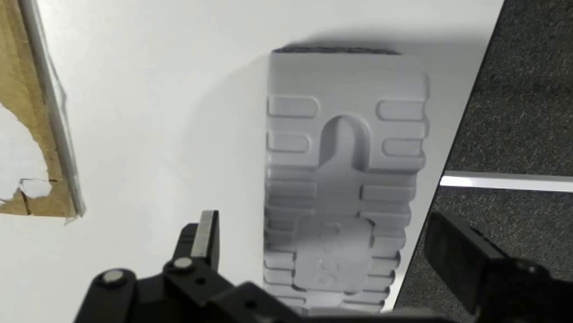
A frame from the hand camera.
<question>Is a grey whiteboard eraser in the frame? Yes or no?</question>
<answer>Yes</answer>
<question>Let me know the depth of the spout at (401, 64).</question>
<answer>Spout not found</answer>
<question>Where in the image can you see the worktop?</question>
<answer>(136, 134)</answer>
